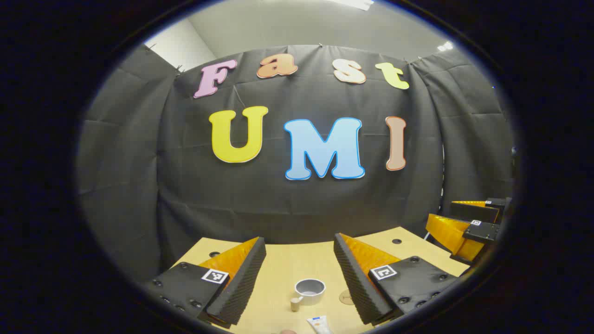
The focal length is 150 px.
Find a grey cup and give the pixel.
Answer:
(310, 290)

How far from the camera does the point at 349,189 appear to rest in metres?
0.727

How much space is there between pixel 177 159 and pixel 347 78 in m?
1.242

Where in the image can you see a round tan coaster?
[345, 297]

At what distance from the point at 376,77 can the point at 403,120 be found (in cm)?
40.2

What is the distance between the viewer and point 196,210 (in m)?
0.714

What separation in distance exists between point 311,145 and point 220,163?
49.9 cm

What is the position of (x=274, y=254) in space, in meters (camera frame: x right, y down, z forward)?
(-0.107, 0.457, 0.571)

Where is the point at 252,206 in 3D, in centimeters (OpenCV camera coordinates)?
(-23.2, 22.5, 72.5)

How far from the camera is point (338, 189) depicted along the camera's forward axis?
0.726 metres

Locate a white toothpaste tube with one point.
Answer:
(320, 324)

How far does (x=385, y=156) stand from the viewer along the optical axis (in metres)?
0.729

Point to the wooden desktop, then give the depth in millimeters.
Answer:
(287, 264), 503 millimeters

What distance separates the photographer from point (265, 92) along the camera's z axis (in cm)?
73.5

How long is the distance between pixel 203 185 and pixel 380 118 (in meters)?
1.138

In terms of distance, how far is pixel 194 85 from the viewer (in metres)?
0.731

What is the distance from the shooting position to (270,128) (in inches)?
28.80

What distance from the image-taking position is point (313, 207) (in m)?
0.726
